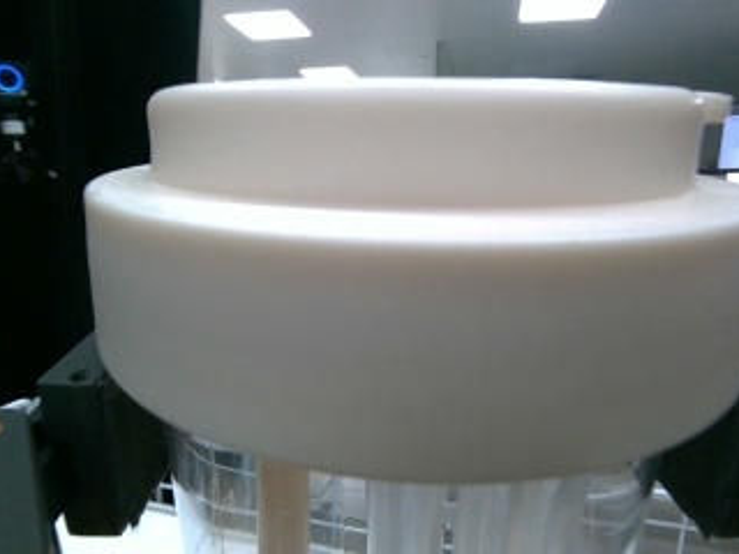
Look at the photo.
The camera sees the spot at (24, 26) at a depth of 45.1 in.
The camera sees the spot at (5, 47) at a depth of 43.9 in.
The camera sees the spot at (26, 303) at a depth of 47.7 in.
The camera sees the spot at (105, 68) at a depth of 47.9 in.
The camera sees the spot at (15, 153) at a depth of 44.2 in.
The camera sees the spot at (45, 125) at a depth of 45.7 in.
